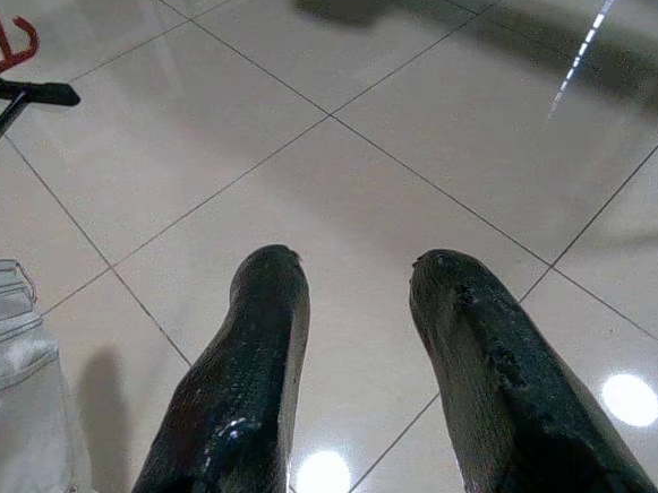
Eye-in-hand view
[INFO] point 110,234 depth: 904mm.
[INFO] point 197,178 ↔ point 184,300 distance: 275mm.
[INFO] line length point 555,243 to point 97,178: 928mm.
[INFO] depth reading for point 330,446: 684mm.
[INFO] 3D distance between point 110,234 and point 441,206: 651mm.
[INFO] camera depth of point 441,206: 879mm.
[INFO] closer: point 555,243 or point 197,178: Point 555,243.
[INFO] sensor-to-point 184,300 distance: 824mm.
